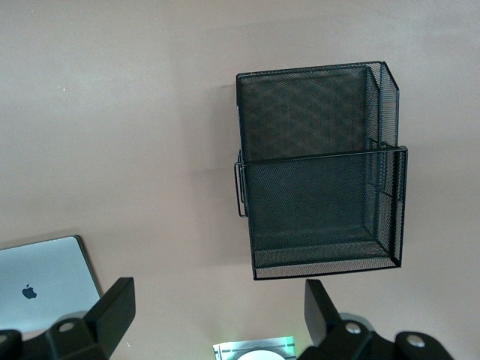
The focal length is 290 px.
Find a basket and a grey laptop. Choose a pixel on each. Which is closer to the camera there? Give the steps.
Basket: pixel (320, 165), depth ≈ 58.2 cm
Grey laptop: pixel (47, 281), depth ≈ 64.6 cm
Depths: 58.2 < 64.6
Closer to the camera: basket
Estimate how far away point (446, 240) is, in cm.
63.0
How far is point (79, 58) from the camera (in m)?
0.532
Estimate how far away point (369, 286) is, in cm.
66.3
